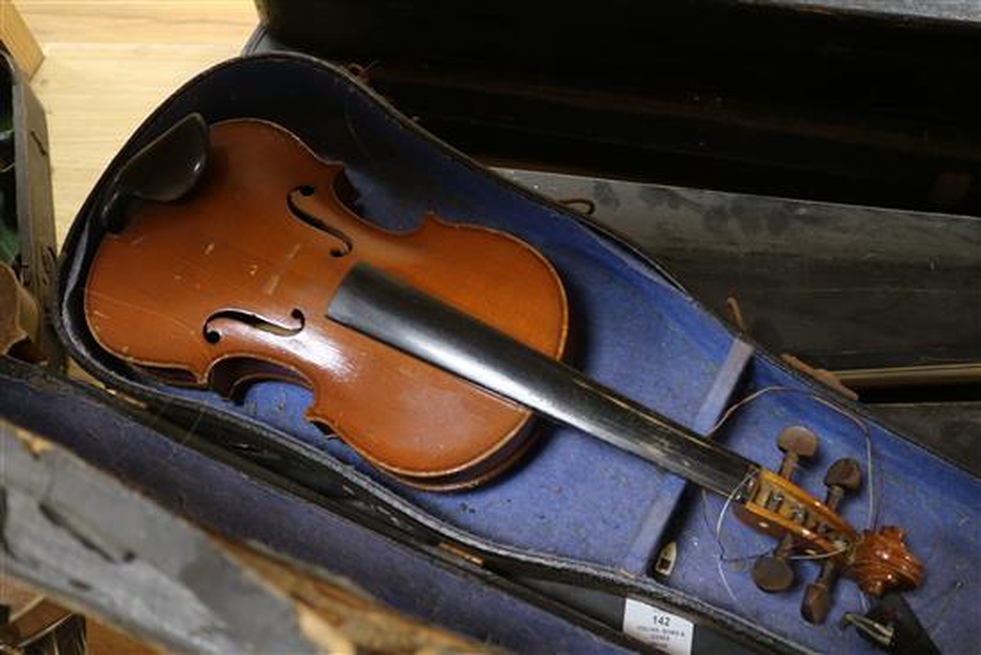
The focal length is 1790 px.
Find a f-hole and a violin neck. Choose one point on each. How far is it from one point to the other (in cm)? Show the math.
F-hole: pixel (254, 323), depth ~ 118.4 cm
Violin neck: pixel (530, 377), depth ~ 111.8 cm
Gap in the image plane ~ 18.5 cm
Depth gap = 118.4 - 111.8 = 6.6 cm
Straight-line distance = sqrt(gap in the image plane**2 + depth gap**2) = sqrt(18.5**2 + 6.6**2) = 19.6 cm
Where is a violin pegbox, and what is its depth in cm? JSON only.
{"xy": [821, 532], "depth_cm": 108.6}
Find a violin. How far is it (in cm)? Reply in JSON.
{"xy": [405, 338], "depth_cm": 114.7}
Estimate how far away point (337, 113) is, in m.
1.275
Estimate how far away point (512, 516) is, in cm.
119.1
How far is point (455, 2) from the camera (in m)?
1.311
